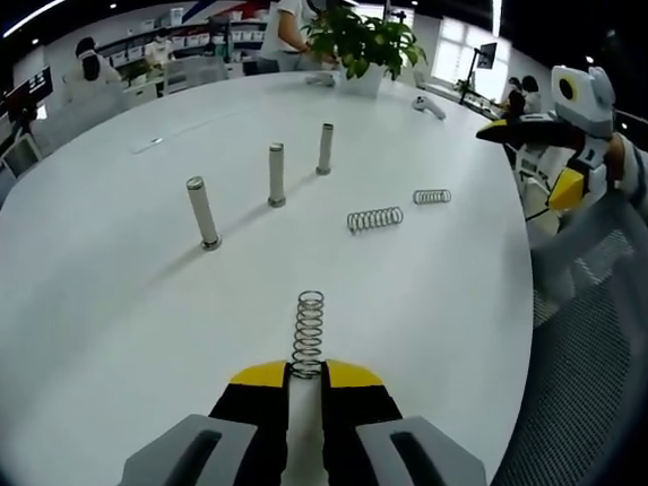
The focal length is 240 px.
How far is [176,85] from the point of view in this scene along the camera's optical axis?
1844mm

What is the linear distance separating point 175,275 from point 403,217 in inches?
8.22

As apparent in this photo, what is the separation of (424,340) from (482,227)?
0.588 ft

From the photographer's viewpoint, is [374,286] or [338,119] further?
[338,119]

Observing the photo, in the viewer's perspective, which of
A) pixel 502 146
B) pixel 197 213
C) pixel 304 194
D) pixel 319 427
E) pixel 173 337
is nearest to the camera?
pixel 319 427

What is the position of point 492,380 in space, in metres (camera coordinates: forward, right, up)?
(0.118, 0.123, -0.095)

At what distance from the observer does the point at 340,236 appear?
198 millimetres

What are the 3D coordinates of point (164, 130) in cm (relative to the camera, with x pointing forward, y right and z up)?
(36.7, -31.7, 23.4)

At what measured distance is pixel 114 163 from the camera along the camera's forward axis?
27.3 cm

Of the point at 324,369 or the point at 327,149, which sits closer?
the point at 324,369

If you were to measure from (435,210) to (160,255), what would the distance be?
0.906 ft

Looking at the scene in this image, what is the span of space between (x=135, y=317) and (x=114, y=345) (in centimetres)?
2.7

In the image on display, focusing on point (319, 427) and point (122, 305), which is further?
point (122, 305)

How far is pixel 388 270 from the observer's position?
178mm

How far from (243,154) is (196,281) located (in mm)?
202

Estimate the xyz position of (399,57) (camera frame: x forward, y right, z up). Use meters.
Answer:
(0.581, 0.258, 0.611)

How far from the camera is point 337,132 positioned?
37.7 centimetres

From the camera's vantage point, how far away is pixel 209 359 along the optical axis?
0.12 meters

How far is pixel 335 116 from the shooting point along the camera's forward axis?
454 mm

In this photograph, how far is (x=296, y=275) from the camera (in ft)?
0.55

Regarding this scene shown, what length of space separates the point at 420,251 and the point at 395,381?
0.12 meters

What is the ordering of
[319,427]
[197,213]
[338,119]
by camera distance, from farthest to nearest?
[338,119]
[197,213]
[319,427]

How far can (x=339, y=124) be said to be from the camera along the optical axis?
41.4 centimetres
